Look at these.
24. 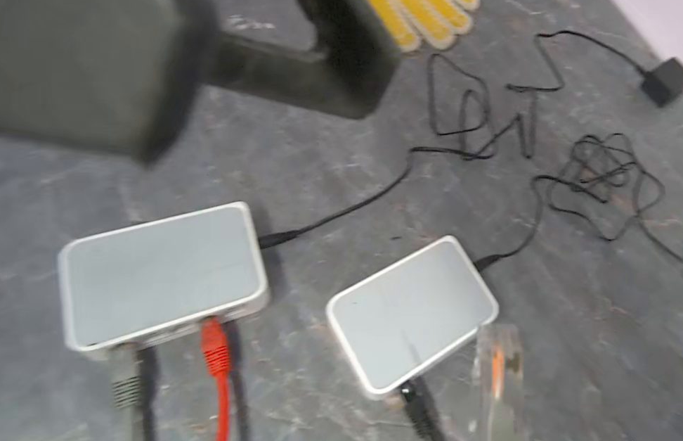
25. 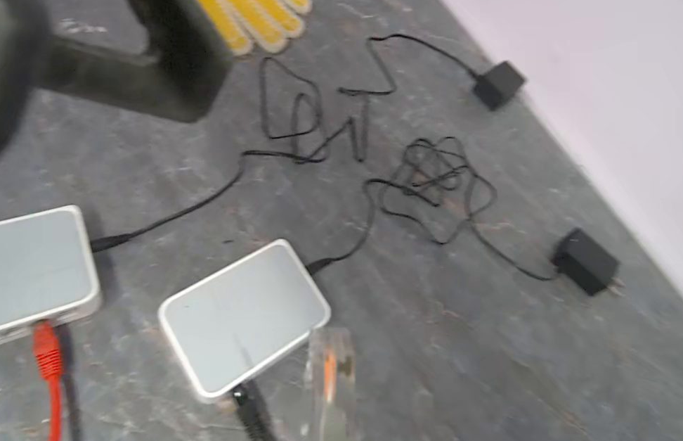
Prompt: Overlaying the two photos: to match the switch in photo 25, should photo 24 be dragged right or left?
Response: left

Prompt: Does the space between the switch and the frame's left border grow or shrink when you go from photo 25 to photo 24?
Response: grow

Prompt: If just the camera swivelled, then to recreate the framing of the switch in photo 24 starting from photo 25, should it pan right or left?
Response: left

